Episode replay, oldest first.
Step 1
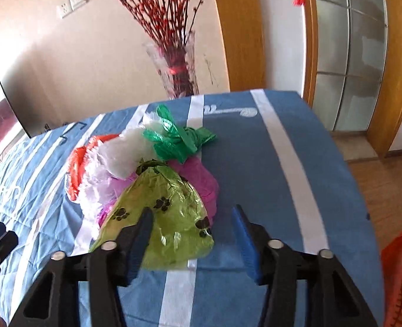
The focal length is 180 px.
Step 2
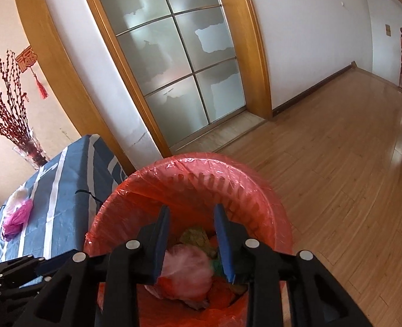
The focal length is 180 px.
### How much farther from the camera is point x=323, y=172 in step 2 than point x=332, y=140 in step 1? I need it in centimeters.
78.2cm.

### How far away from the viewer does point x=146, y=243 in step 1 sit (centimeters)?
Around 9.3cm.

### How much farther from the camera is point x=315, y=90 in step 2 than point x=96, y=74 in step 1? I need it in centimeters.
103.8cm.

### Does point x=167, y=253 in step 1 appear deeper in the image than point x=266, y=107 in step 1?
No.

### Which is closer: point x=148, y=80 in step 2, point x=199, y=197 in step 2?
Point x=199, y=197 in step 2.

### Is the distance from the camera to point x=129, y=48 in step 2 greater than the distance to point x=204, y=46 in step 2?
No.

